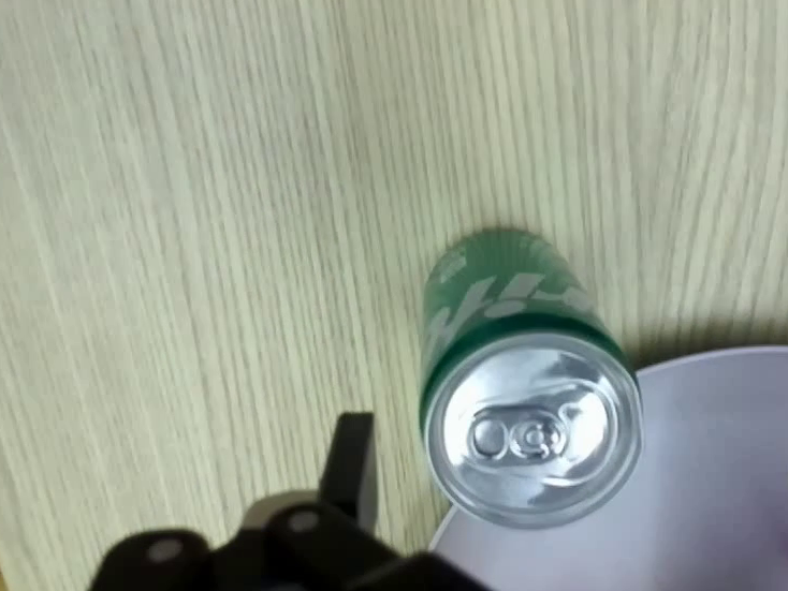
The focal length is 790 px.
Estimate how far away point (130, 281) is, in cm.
29.5
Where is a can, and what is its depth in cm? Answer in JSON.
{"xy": [530, 407], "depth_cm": 19.4}
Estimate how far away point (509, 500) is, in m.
0.20
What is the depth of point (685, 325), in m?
0.30
